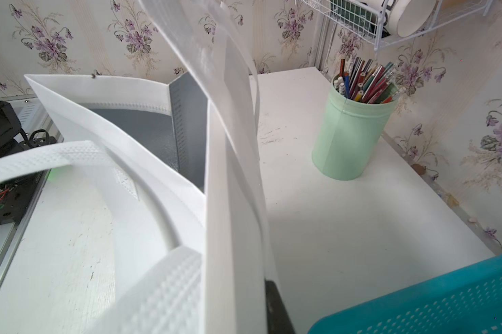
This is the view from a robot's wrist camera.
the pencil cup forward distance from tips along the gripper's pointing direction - 11 inches
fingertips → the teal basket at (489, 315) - 15 inches
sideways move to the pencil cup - 6 inches right
